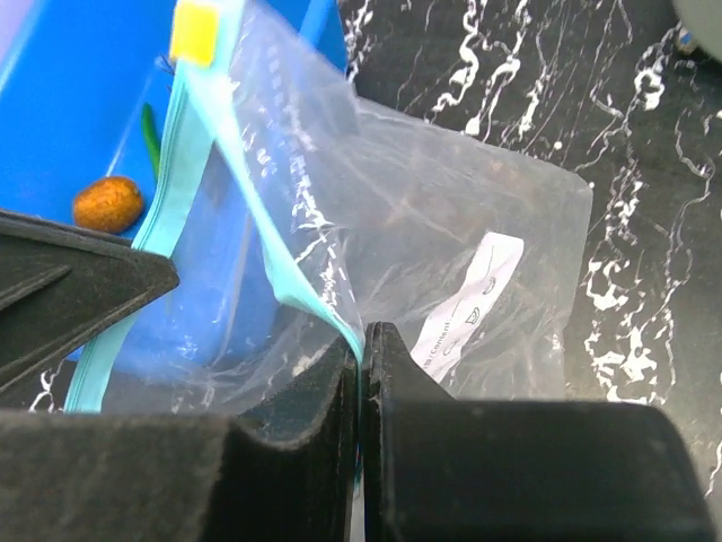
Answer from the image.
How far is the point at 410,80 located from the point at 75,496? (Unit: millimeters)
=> 511 millimeters
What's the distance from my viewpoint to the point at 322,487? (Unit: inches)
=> 2.8 inches
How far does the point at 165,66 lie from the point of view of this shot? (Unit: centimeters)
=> 57.8 centimeters
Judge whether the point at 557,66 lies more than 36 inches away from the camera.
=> no
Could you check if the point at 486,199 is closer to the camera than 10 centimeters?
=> no
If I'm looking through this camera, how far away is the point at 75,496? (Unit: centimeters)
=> 3.1 centimeters
